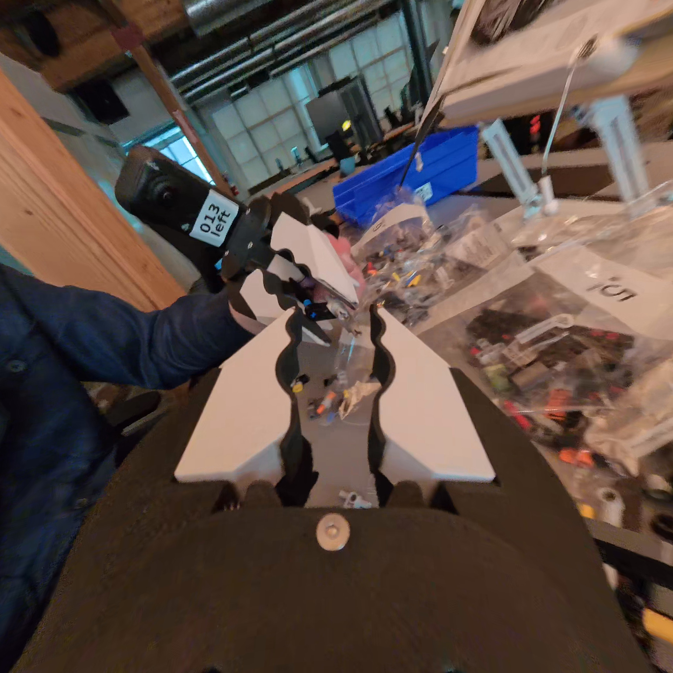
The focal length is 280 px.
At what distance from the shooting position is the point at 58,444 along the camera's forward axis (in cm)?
31.0

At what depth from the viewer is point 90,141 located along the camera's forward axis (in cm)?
398.4

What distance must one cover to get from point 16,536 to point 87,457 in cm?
8.1

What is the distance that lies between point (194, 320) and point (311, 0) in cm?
641.9

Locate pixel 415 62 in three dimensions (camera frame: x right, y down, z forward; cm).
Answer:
(25.6, -88.7, 91.5)

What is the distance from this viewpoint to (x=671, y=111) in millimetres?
2003

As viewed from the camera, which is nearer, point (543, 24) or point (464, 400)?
point (464, 400)

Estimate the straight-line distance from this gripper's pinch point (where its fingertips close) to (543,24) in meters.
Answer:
0.284

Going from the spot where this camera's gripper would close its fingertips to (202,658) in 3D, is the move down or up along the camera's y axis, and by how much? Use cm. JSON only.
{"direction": "down", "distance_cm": 5.7}

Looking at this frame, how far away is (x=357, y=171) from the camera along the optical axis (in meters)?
1.386

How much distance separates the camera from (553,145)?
190.2 centimetres

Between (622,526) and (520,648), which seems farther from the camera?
(622,526)

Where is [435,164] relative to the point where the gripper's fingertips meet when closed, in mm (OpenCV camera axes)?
(199, -334, 419)

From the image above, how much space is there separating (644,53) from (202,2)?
506.9 cm

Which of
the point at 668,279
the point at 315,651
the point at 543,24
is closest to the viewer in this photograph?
the point at 315,651

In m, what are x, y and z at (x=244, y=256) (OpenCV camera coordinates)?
(-0.071, -0.062, 0.218)

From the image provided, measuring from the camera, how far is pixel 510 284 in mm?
255

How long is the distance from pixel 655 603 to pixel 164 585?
0.533 ft

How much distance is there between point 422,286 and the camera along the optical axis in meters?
0.360

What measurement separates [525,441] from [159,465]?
87mm

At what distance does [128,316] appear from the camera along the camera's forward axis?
404 millimetres

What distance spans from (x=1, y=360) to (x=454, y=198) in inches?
29.23

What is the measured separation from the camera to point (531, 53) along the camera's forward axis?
223mm

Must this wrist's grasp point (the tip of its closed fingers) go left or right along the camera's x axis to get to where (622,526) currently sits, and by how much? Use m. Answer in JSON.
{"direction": "right", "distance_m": 0.135}

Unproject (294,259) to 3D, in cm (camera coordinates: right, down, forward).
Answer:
(-2.6, -4.8, 17.7)

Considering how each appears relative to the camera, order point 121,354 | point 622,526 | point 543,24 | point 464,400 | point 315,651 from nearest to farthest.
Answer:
point 315,651
point 464,400
point 622,526
point 543,24
point 121,354

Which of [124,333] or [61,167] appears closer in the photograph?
[124,333]
